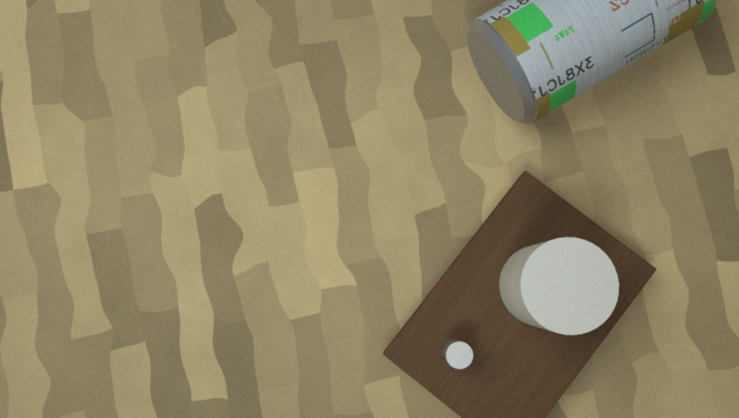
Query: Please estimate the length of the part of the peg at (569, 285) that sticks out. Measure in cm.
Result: about 6 centimetres
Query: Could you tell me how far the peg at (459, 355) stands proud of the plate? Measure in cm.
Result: about 2 centimetres
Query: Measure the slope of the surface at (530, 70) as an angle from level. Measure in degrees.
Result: about 22°
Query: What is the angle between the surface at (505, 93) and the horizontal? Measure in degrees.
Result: about 90°
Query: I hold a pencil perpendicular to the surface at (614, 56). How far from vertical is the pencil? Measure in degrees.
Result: about 55°
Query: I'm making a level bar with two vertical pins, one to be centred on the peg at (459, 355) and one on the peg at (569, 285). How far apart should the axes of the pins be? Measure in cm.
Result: about 6 centimetres
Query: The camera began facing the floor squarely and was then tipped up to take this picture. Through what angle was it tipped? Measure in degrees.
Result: about 7°
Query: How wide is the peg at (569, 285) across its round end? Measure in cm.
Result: about 5 centimetres
